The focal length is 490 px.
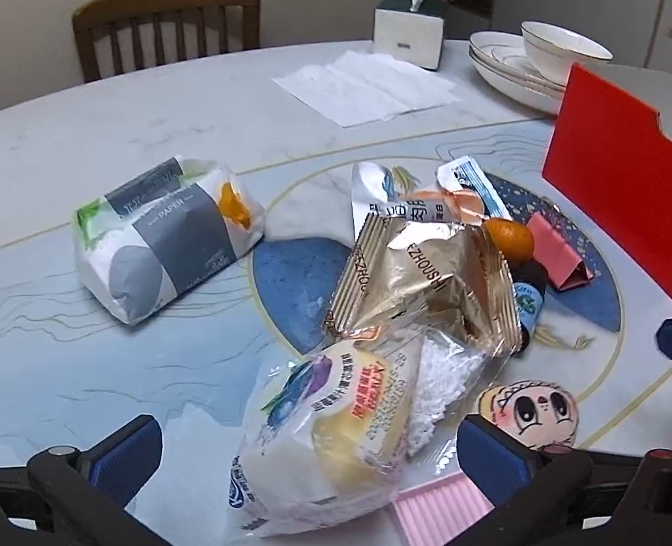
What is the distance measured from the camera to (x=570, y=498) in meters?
0.076

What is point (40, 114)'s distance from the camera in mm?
462

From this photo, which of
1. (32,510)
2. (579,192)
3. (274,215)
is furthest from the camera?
(579,192)

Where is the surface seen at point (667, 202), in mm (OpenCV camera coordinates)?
(232, -53, 283)

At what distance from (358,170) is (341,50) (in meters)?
0.361

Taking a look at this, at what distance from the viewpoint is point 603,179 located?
1.097ft

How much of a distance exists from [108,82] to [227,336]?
44.2 centimetres

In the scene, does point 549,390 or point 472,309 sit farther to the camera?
point 472,309

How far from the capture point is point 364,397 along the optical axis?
16.1 centimetres

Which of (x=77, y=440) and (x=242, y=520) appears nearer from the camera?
(x=242, y=520)

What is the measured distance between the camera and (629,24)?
1675 mm

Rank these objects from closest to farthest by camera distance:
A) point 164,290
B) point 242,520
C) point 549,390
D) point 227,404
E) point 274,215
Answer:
point 242,520 < point 549,390 < point 227,404 < point 164,290 < point 274,215

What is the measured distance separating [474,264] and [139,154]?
29.6 centimetres

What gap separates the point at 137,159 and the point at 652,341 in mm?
413

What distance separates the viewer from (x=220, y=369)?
23.4 cm

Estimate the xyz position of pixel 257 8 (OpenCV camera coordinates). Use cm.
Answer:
(-17.5, -62.7, 102.1)

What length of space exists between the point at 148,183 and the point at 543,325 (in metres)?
0.240

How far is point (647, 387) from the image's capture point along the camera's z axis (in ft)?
0.775

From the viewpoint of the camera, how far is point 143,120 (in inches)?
17.30

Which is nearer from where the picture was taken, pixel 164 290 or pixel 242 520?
pixel 242 520

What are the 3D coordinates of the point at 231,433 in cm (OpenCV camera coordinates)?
(-4.7, 7.2, 20.8)

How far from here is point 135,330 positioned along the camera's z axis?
0.249m

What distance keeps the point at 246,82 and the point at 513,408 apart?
0.454 m
